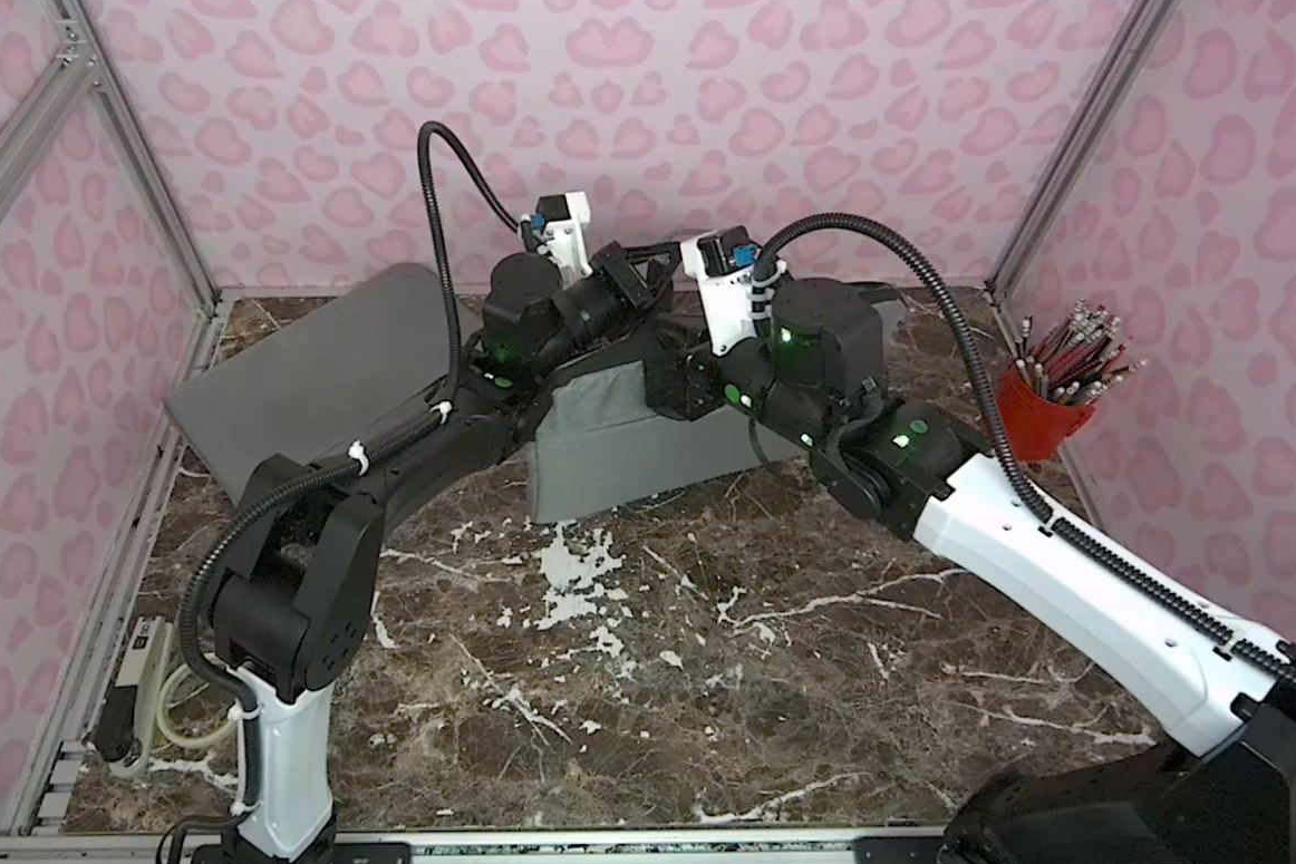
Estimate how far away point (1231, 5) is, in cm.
85.2
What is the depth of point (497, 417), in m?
0.68
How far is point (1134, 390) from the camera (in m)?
1.01
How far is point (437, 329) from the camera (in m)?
0.70
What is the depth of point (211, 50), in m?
0.98
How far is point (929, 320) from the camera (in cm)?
119.7
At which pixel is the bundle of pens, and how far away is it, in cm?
(1084, 331), 93.4 cm
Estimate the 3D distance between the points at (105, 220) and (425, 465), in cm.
68.6
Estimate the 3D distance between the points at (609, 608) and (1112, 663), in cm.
53.6
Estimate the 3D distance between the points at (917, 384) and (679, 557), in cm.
42.7
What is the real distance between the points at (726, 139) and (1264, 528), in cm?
71.1
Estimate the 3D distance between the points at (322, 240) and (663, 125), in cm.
51.2
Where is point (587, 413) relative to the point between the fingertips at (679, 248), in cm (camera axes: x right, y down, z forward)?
-9.3, 16.1, -4.4
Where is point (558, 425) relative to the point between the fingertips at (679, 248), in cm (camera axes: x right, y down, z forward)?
-12.0, 17.3, -3.8
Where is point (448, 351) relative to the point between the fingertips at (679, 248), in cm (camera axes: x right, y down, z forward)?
-21.0, 10.4, -13.4
